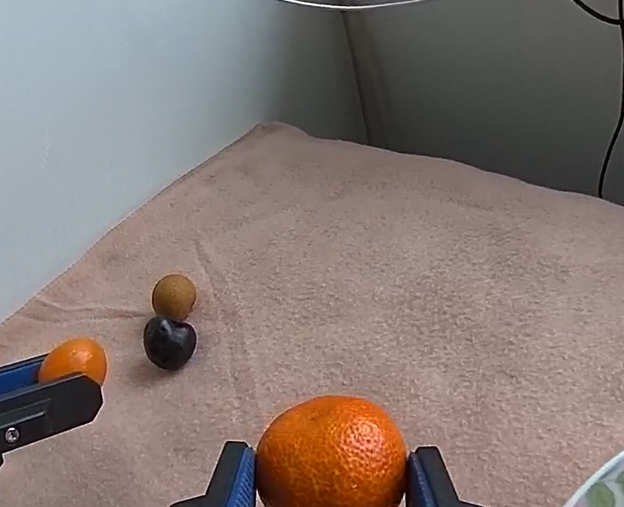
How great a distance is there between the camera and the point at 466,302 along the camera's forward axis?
25.0 centimetres

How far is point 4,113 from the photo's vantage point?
28.2 cm

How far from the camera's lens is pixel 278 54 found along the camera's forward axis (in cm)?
45.1

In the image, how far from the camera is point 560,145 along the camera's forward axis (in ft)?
1.36

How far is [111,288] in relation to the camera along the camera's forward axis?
32.6cm

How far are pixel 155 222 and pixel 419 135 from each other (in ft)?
0.93

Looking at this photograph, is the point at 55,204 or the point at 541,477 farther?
the point at 55,204

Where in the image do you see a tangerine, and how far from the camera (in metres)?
(331, 466), 0.107 metres

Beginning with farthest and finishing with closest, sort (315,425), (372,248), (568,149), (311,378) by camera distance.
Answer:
(568,149), (372,248), (311,378), (315,425)

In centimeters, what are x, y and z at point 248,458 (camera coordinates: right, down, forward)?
(-1.4, 4.5, 11.2)

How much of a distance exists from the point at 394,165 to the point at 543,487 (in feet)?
0.79

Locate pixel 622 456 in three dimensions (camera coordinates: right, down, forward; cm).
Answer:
(10.0, 6.2, 14.1)

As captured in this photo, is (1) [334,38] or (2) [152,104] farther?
(1) [334,38]

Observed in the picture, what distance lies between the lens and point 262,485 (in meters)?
0.11

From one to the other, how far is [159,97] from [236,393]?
23.7 centimetres

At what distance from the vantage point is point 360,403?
12.2 cm

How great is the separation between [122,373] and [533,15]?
38.5 cm

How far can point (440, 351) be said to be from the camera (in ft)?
0.77
